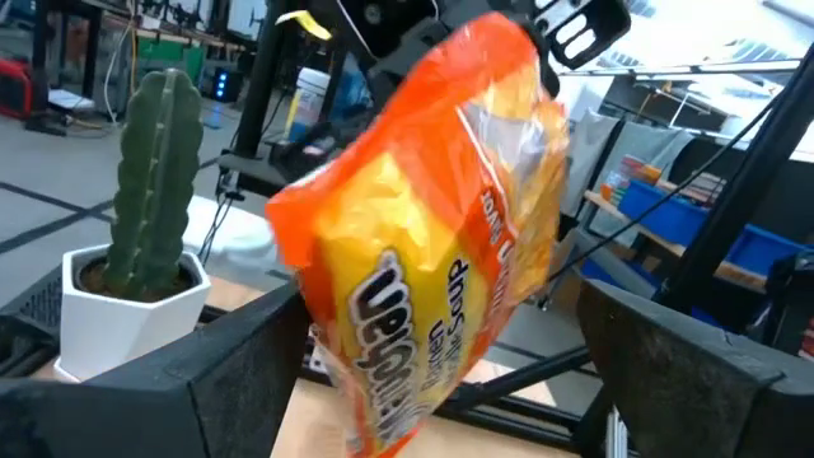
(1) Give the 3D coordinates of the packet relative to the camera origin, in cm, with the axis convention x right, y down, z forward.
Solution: [0.1, -0.1, 8.0]
